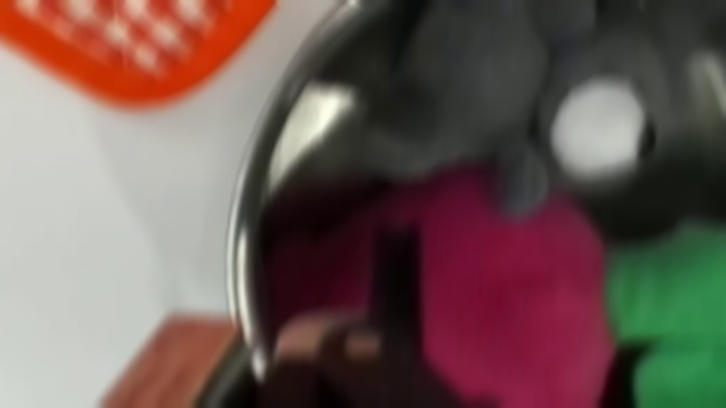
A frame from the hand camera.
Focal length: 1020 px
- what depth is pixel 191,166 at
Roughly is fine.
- Around 9 inches.
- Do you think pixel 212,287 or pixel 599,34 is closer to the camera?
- Pixel 599,34.
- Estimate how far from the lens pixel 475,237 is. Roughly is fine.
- Around 8 inches.
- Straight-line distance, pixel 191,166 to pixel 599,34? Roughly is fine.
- Around 4 inches.
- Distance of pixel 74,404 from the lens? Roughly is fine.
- Around 10 inches.
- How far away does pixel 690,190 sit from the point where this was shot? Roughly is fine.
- Around 9 inches.
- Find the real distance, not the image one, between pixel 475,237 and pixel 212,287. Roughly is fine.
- Around 3 inches.
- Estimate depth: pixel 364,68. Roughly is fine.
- Around 8 inches.
